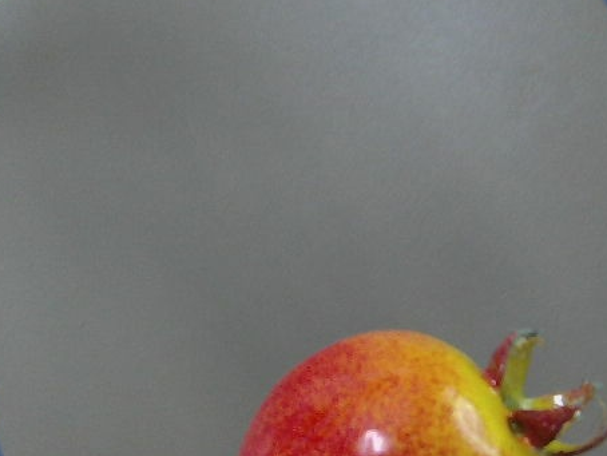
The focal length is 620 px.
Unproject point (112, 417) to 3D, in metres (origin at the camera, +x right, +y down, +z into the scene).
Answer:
(-0.100, 0.100, 0.334)

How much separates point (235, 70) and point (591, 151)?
7.71 inches

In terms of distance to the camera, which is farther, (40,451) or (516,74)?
(40,451)

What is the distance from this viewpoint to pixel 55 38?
0.388 metres

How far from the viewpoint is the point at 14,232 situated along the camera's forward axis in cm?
37.1

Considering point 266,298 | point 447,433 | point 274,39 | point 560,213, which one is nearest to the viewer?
point 447,433

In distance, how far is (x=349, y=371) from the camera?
138 mm

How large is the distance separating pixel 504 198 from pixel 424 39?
0.317 ft

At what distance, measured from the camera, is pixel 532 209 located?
29.6 cm

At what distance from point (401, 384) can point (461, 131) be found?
0.209 m

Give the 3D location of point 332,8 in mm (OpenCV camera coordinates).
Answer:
(16, -123, 343)

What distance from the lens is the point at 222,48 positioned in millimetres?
357

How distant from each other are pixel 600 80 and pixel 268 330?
0.690 feet

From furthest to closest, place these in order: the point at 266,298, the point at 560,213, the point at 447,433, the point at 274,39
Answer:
the point at 274,39
the point at 266,298
the point at 560,213
the point at 447,433

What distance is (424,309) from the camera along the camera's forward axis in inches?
11.89

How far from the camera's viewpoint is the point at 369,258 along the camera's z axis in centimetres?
31.3

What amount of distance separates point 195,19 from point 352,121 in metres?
0.116

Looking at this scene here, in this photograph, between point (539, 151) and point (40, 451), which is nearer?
point (539, 151)

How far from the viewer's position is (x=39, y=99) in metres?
0.383

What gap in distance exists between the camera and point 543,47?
1.010 ft

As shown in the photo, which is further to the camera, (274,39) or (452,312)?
(274,39)

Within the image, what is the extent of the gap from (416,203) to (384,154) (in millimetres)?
32

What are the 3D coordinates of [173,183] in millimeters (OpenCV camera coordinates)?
(-72, -25, 350)
